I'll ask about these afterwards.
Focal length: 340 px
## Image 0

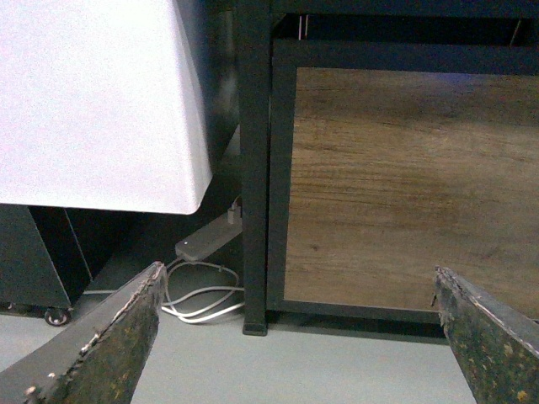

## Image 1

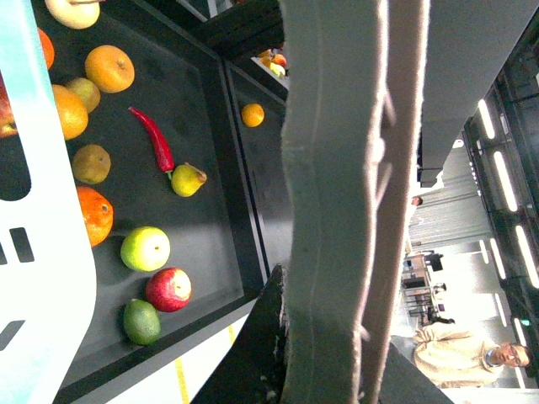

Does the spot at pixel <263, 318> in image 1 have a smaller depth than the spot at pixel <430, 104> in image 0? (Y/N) Y
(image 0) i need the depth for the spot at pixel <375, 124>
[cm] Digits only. 40
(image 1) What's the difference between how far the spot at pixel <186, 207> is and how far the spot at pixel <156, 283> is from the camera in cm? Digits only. 18
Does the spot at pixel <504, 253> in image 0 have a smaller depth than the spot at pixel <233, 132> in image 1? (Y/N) Y
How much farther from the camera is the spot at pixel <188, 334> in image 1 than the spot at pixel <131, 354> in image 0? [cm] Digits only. 53
